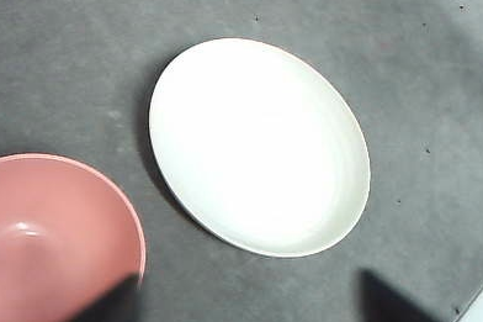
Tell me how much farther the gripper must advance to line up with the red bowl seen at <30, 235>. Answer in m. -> About 0.217 m.
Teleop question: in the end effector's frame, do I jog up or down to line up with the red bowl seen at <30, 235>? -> Down.
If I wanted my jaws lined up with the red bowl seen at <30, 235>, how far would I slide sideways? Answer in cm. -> Left by 14.4 cm.
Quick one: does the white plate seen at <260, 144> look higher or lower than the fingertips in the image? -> Higher.
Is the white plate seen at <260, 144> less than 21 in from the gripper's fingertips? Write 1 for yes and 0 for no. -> 1
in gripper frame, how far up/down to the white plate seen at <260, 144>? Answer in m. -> Down by 0.090 m.
